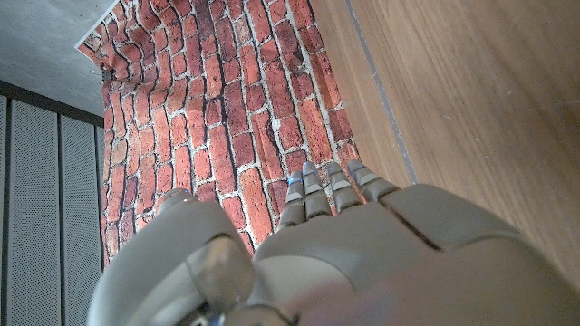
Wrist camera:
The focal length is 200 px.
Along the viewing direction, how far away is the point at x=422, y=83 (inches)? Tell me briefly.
From where the picture was taken, the point at x=422, y=83 is about 7.6 in away.
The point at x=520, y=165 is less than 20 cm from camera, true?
Yes
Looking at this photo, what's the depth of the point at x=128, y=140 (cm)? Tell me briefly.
Looking through the camera, the point at x=128, y=140 is about 72.9 cm away.
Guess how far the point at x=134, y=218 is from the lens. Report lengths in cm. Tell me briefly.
From the lens, the point at x=134, y=218 is about 61.0 cm away.
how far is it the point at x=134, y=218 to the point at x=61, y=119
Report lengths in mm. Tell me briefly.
From the point at x=134, y=218 to the point at x=61, y=119 it is 1187 mm.
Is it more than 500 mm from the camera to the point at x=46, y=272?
Yes
